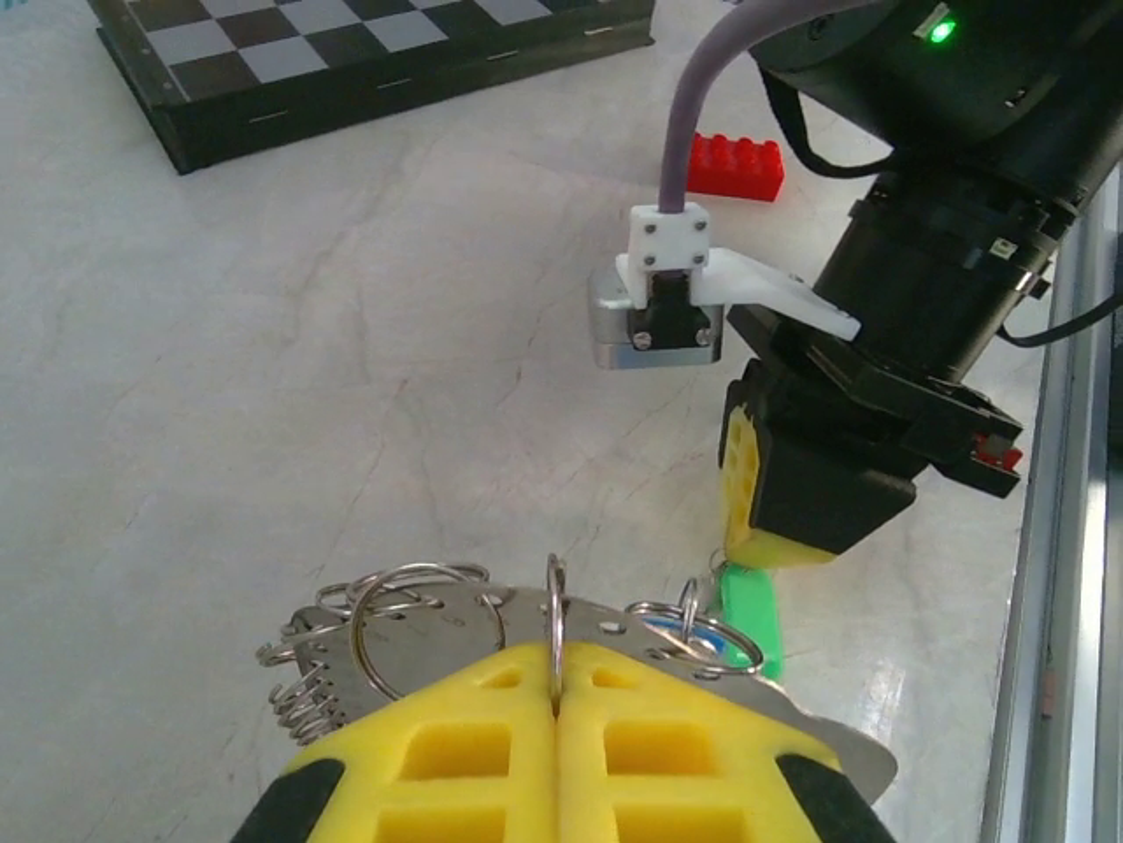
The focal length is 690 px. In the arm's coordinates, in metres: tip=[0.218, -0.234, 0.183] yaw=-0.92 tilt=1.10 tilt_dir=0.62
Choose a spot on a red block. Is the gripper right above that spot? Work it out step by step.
Red block: at (743, 167)
Spot straight below the gripper: (518, 835)
Gap right in the picture ≈ 0.125 m
Gap up in the picture ≈ 0.345 m
Picture right, in the arm's axes = (cos(yaw), sin(yaw)) = (cos(-0.92), sin(-0.92)) = (0.606, -0.796)
Picture up, in the arm's axes = (-sin(yaw), cos(yaw)) = (0.796, 0.606)
Move = gap right · picture right + gap up · picture up = 0.125 · (0.606, -0.796) + 0.345 · (0.796, 0.606) = (0.350, 0.110) m
New position = tip + move = (0.218, -0.234) + (0.350, 0.110) = (0.568, -0.124) m
Length of the move = √(0.350² + 0.110²) = 0.367 m
Lined up (within 0.02 m)? 0.367 ≥ 0.02, so no
